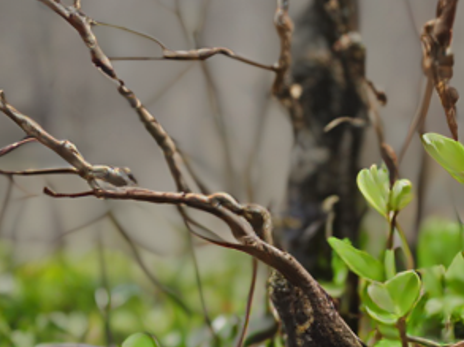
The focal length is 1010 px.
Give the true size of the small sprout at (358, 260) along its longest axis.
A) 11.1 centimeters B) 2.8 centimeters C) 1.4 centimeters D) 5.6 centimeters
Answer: B
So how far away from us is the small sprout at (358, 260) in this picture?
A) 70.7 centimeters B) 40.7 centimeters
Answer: B
